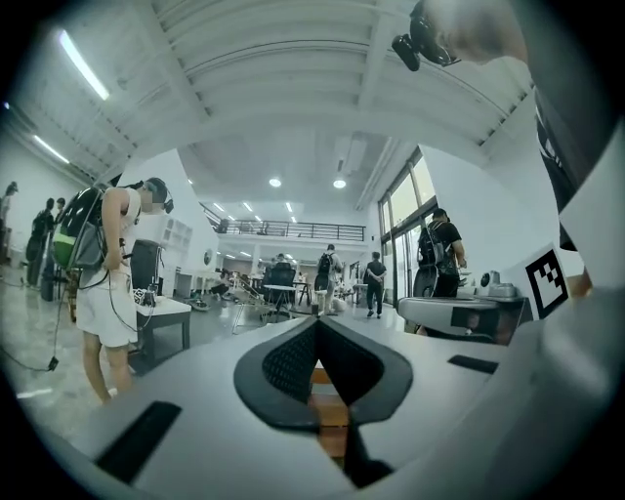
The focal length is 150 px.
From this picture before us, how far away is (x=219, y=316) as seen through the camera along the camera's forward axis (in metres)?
2.169

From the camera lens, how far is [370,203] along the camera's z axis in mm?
6440

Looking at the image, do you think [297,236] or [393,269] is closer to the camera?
[393,269]

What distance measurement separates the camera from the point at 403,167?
412.9cm

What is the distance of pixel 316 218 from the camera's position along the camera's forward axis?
7267 millimetres

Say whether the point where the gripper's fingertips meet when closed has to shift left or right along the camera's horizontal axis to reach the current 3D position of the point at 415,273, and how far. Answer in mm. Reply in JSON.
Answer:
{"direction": "right", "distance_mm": 2746}

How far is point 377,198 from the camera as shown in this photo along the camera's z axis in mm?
6075

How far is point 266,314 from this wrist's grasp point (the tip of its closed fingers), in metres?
2.831

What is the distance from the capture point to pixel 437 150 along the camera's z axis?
7.094 feet

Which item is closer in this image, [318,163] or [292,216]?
[318,163]

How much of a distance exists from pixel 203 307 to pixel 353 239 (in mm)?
6124

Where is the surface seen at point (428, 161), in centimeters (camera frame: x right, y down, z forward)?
(255.8, -193.1, 253.9)

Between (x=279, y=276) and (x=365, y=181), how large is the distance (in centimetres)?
526.7

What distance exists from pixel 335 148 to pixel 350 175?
4.459 feet

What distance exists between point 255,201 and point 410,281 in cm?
768.3

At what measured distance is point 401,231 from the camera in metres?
4.285

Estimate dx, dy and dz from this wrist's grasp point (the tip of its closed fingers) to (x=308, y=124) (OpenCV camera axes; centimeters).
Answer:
(-7.1, -140.4, 123.1)

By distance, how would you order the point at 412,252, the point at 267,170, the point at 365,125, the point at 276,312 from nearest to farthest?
the point at 365,125
the point at 276,312
the point at 412,252
the point at 267,170

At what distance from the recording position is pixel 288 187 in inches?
262.68

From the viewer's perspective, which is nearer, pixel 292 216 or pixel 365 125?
pixel 365 125

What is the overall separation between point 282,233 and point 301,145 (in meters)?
4.063

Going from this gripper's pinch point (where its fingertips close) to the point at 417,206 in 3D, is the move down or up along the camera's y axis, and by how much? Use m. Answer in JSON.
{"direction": "up", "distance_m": 1.184}

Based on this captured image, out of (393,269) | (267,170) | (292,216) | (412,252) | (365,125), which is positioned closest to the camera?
(365,125)

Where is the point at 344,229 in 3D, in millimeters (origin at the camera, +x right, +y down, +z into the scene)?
(1461, -855, 6987)

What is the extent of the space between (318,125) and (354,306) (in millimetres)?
4972

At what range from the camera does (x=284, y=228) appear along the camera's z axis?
7291mm

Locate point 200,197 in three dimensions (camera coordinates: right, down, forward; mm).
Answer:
(-6561, -2904, 7112)
